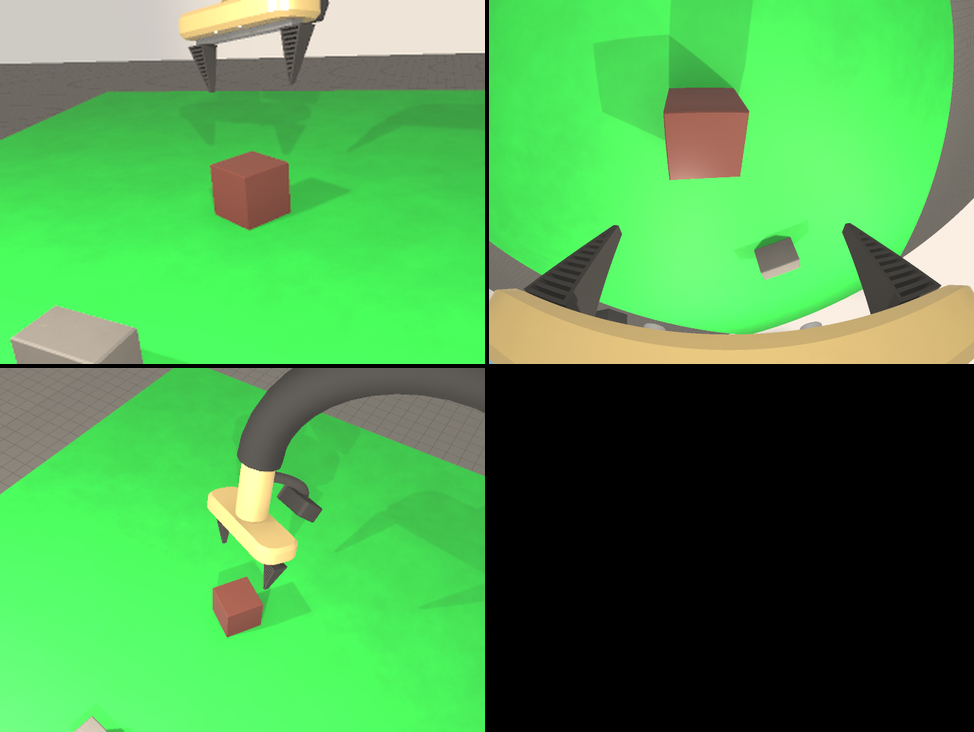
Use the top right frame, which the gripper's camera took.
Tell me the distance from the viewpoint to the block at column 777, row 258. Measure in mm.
348 mm.
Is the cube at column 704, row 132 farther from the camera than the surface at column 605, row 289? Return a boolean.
False
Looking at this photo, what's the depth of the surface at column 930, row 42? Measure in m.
0.161 m.
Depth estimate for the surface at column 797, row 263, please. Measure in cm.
34.5 cm.
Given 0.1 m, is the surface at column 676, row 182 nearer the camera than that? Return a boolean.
False
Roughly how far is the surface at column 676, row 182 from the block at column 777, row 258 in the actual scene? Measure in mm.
216 mm.
